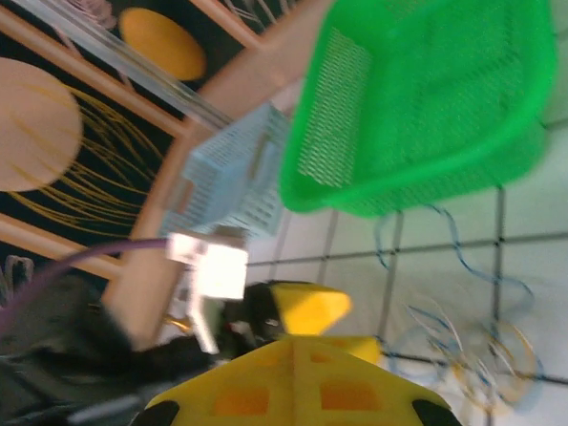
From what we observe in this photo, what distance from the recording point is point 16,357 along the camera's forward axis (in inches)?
7.48

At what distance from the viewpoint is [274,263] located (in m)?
0.531

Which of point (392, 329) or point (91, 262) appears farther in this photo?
point (91, 262)

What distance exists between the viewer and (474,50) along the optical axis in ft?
1.354

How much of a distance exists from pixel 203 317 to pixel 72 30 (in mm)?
780

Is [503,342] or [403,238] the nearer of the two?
[503,342]

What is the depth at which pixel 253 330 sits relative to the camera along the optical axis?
264 millimetres

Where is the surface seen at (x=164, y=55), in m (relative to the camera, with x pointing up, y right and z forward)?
(0.334, -0.254, 0.807)

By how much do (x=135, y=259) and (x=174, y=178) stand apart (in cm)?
20.4

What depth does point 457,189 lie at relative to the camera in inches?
12.71

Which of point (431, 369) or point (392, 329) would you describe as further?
point (392, 329)

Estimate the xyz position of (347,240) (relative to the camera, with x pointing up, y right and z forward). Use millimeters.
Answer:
(-32, 74, 438)

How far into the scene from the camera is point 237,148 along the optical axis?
734mm

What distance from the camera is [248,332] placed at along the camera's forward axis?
0.839 ft

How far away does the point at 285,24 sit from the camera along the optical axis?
0.654m

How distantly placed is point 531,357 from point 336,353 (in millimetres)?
238

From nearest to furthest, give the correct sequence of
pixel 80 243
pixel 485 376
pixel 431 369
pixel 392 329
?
pixel 485 376 < pixel 431 369 < pixel 392 329 < pixel 80 243

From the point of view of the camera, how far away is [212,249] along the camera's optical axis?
0.754ft

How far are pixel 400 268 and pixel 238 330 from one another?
18.1 cm

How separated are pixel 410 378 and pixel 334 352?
10.47 inches

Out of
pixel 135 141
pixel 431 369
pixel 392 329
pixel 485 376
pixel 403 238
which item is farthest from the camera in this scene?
pixel 135 141

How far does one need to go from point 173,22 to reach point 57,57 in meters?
0.250

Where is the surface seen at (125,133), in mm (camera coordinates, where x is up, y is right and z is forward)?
(172, -342, 814)
